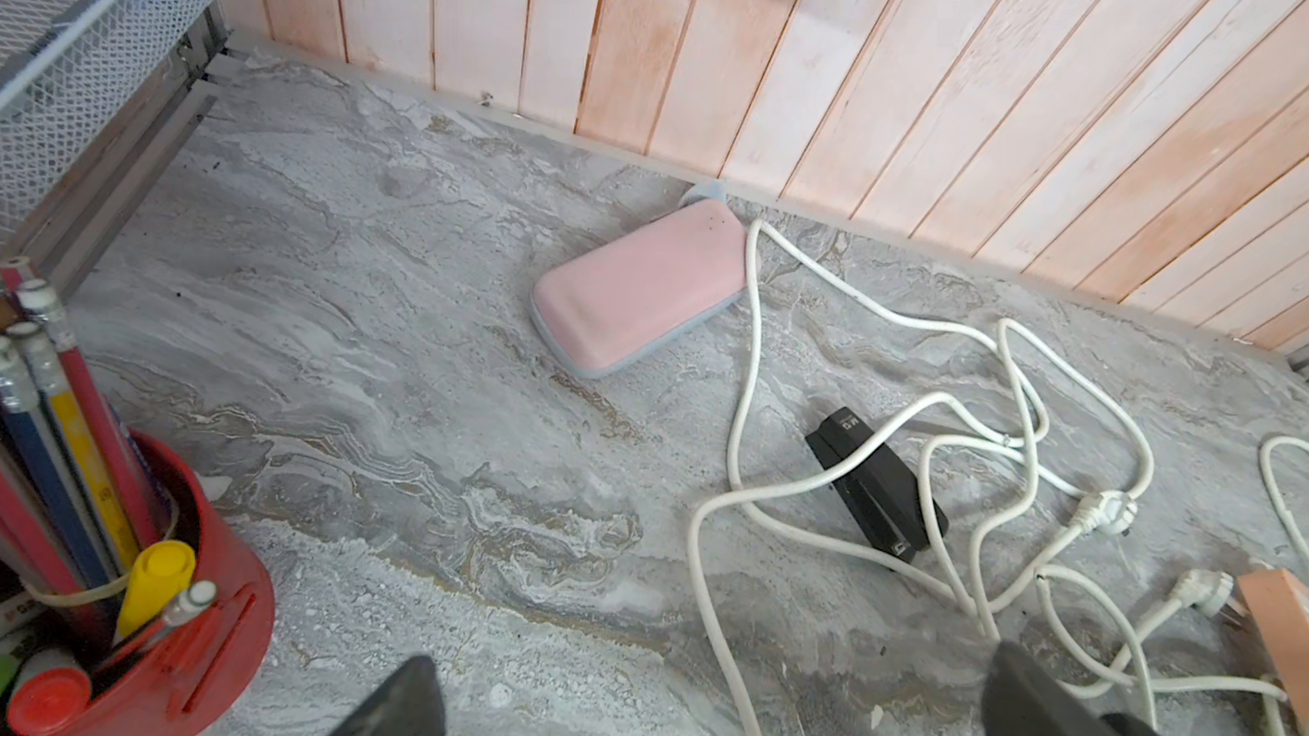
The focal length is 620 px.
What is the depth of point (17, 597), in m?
0.201
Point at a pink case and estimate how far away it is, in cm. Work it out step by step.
Location: (615, 301)
Endpoints: (621, 238), (669, 339)
Size in the image = √((669 - 621)² + (339 - 238)²) = 112 px
Physical size ≈ 7.1 cm
Depth = focal length · physical size / size in the image = 620 · 7.1 / 112 = 39.3 cm
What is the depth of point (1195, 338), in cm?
67.1
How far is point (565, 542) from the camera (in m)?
0.352
